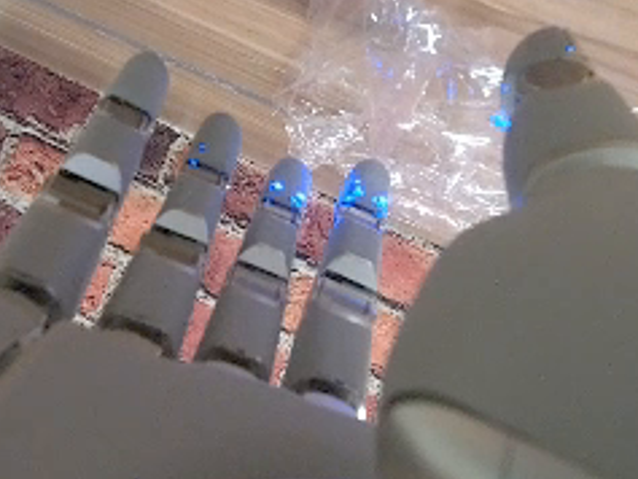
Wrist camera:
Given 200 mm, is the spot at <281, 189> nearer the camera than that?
yes

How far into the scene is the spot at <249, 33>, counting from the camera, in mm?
259

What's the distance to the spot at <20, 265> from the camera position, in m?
0.100

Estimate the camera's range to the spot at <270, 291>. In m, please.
0.125

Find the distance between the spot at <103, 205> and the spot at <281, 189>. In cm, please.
4.6

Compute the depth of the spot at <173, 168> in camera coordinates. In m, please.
0.606

